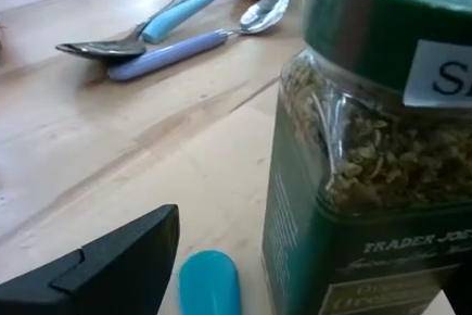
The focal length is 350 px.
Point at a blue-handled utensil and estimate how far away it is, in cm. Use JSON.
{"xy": [208, 279], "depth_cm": 12.3}
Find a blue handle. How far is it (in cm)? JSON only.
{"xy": [175, 16], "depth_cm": 27.0}
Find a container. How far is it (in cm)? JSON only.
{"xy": [450, 40], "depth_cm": 4.4}
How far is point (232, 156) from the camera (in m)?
0.176
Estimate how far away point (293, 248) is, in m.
0.077
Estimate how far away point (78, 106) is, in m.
0.195
